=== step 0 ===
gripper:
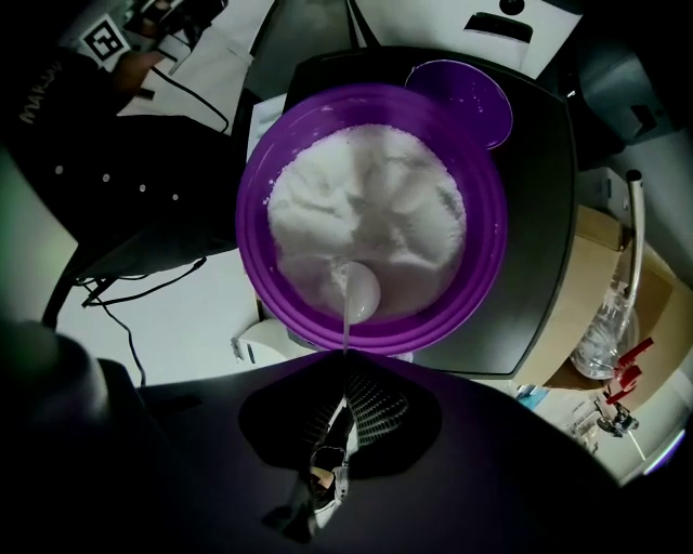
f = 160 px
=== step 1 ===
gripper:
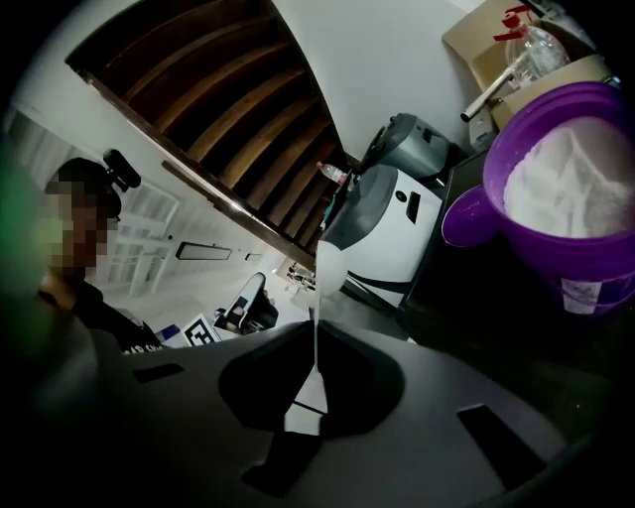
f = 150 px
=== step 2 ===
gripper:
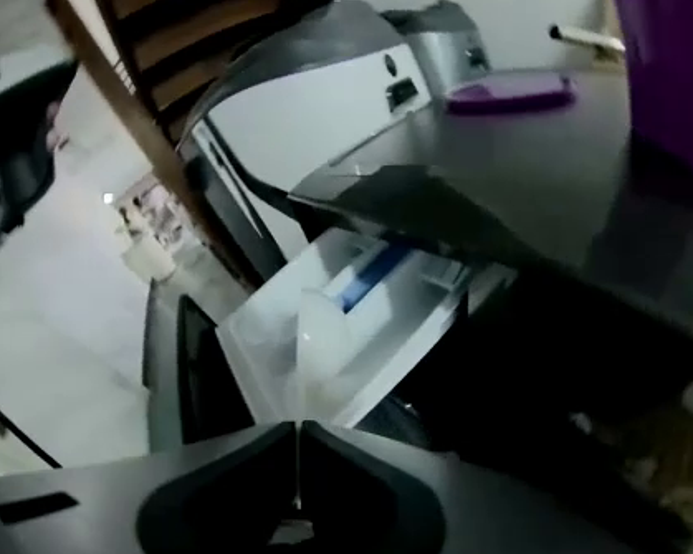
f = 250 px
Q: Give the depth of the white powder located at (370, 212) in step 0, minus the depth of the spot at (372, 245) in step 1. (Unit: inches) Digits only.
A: -14.9
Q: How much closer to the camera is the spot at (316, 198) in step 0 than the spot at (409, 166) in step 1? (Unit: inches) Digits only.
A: 25.9
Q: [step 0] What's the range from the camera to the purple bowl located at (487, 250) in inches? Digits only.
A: 3.3
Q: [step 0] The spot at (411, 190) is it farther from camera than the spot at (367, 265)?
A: No
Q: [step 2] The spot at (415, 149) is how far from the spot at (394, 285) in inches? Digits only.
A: 4.7
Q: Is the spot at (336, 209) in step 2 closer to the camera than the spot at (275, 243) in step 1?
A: Yes
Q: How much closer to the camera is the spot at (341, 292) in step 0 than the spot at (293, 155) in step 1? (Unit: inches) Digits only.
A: 40.8
